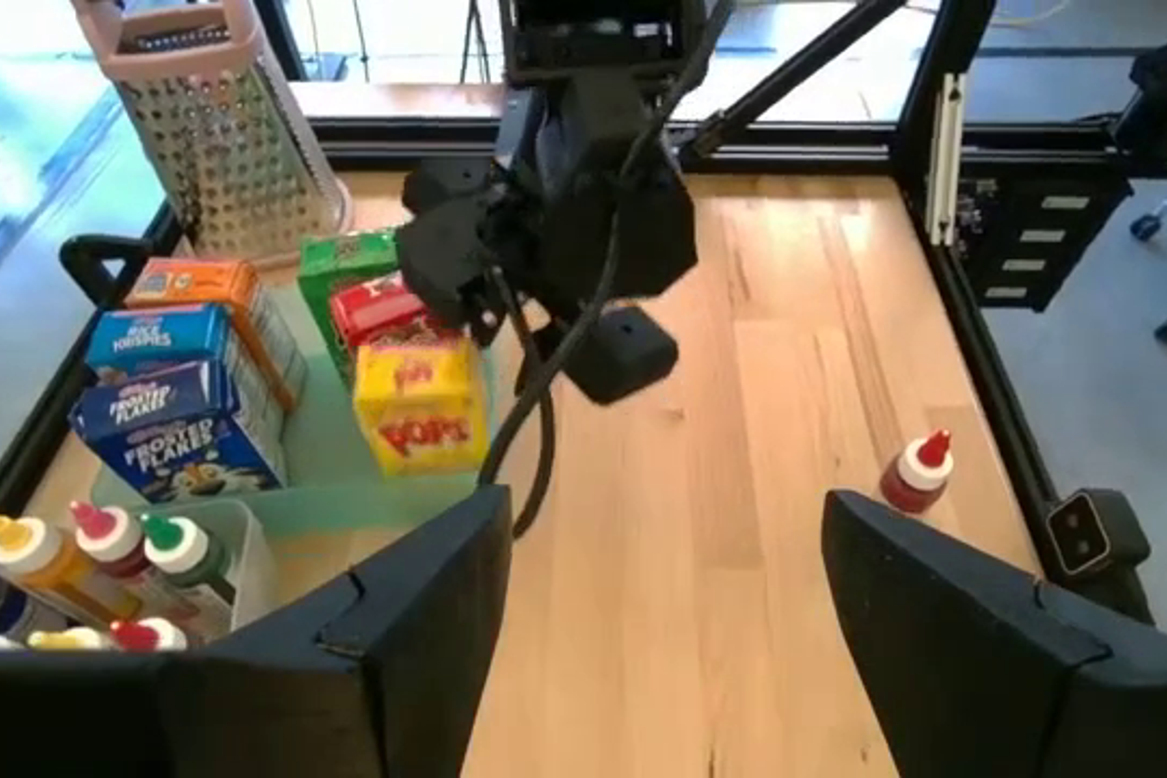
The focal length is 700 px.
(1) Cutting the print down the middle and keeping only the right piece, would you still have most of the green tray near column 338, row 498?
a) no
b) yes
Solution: a)
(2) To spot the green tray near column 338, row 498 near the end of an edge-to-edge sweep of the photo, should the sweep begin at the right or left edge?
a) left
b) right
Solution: b)
